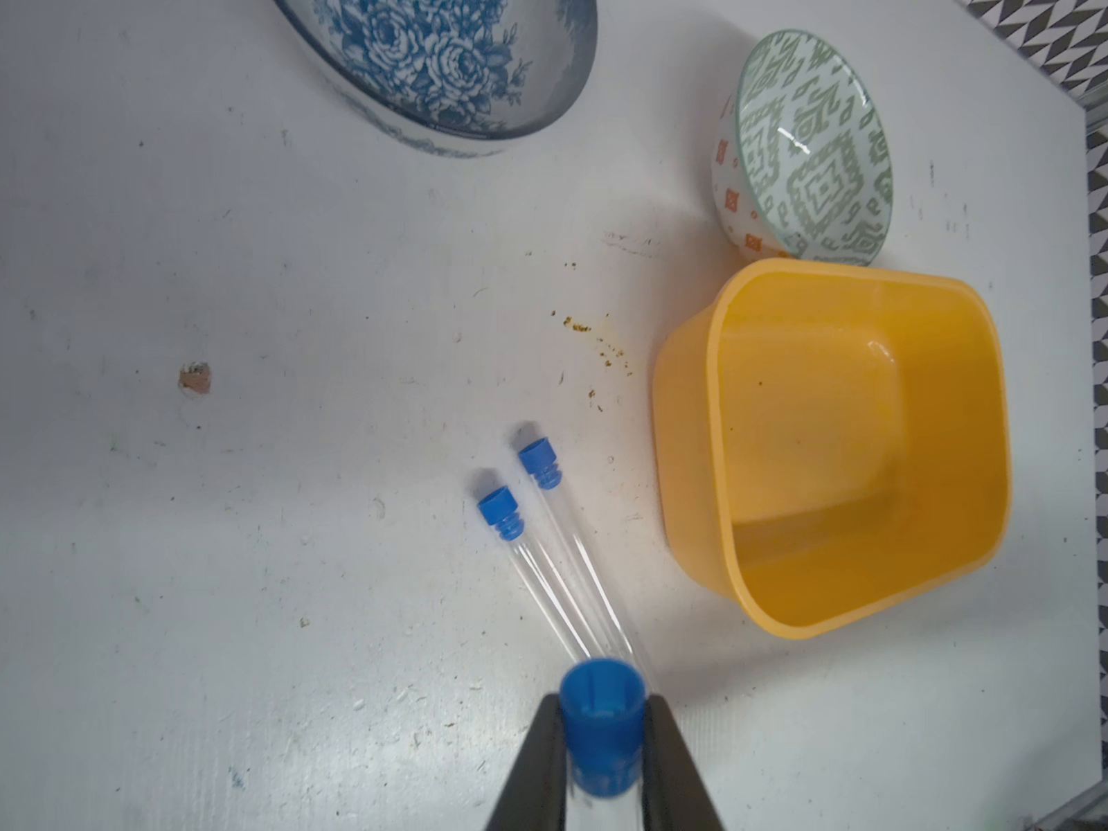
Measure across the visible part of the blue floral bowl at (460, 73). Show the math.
Actual span ≈ 9.7 cm
Edges: (327, 78), (586, 78)
Span in the image = 586 − 327 = 259 px
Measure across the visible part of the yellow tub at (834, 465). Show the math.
Actual span ≈ 17.5 cm
Edges: (818, 262), (845, 623)
Span in the image = √((845 − 818)² + (623 − 262)²) = 362 px
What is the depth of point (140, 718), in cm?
16.2
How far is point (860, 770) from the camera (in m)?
0.330
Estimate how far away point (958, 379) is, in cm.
32.5
